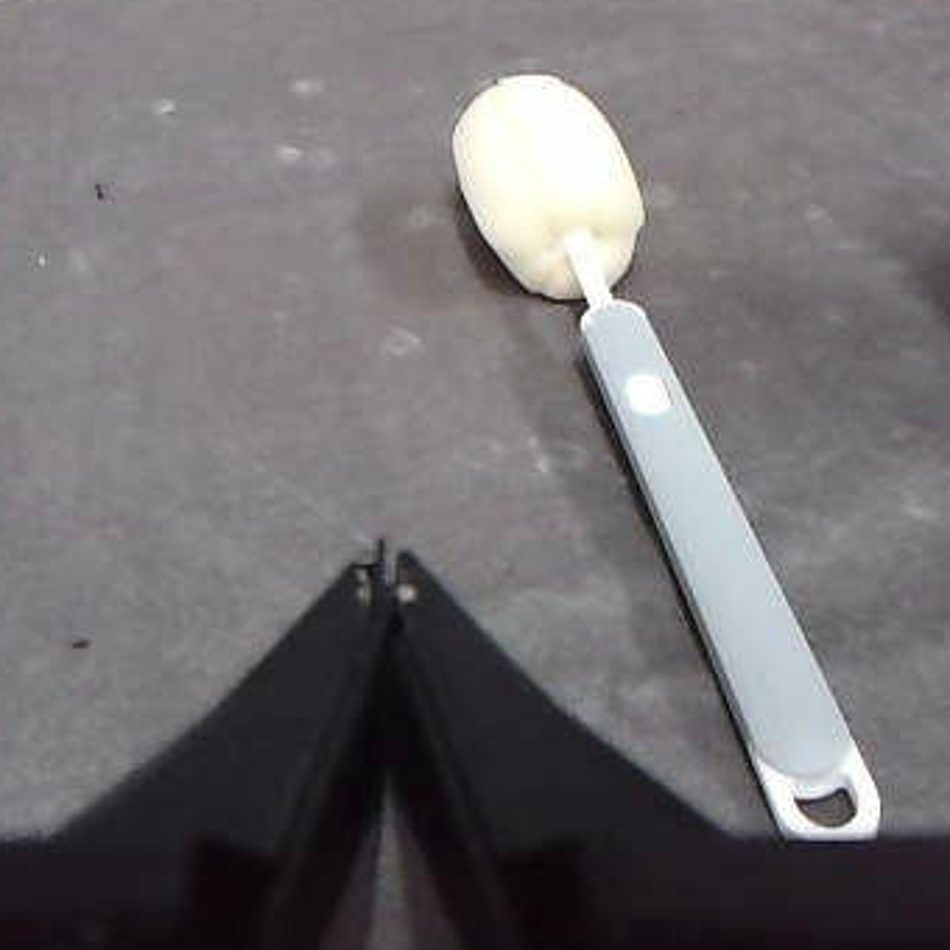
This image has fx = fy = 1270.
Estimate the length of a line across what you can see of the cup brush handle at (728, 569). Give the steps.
Real size: about 1.9 cm
Edges: (683, 590), (764, 554)
Apparent size = sqrt((764 - 683)^2 + (590 - 554)^2) = 89 px
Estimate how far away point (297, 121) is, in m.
0.54
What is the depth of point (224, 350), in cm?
39.3
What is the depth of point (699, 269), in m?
0.41
